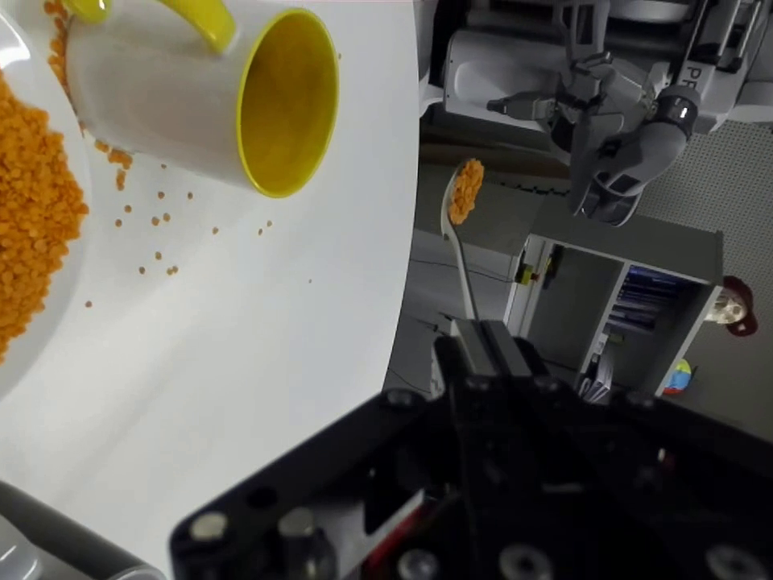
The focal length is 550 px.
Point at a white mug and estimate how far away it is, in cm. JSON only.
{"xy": [205, 81], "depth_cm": 21.4}
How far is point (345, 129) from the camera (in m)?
0.510
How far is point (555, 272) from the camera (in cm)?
257.0
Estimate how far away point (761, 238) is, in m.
2.327
